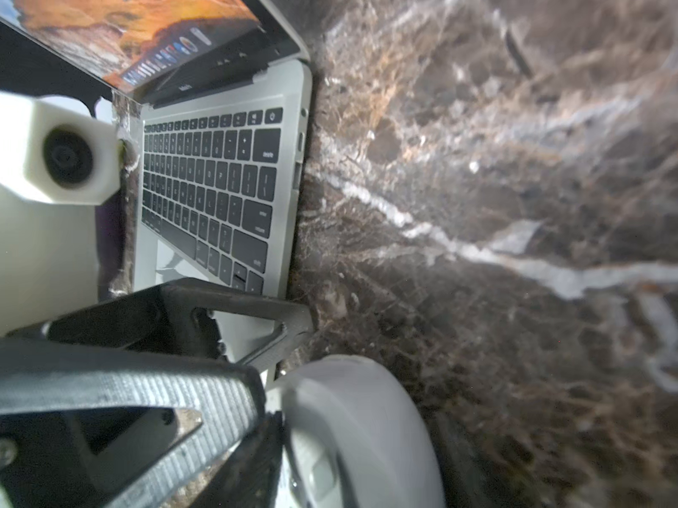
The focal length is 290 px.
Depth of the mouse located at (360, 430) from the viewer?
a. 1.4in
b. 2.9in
b
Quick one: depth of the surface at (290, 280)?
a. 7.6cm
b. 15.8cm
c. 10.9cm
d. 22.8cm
b
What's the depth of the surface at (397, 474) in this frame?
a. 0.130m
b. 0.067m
b
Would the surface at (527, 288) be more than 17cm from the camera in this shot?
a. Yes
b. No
b
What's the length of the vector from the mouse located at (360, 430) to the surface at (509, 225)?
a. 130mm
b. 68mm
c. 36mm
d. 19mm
b
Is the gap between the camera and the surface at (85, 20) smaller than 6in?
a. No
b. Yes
a
